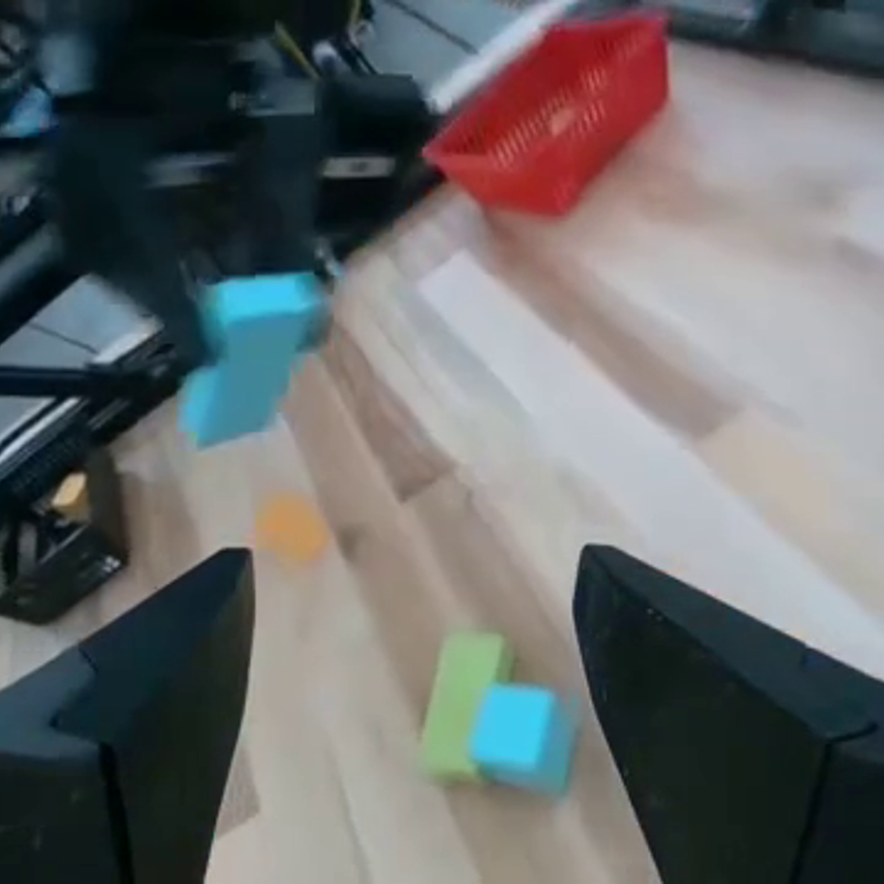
Q1. A puck slides from the orange block at (293, 531) horizontally toward the left border of the image. Will it go over the image's central vertical line?
A1. no

Q2. Suppose the robot picks up the green block at (472, 659), then the orange block at (293, 531). Which way does its hand move between the picks, right or left?
A2. left

Q3. Suppose the picture is drawn on a screen starting at its top row. Which shows up first, the cyan cube at (521, 737) or the orange block at (293, 531)?
A3. the orange block

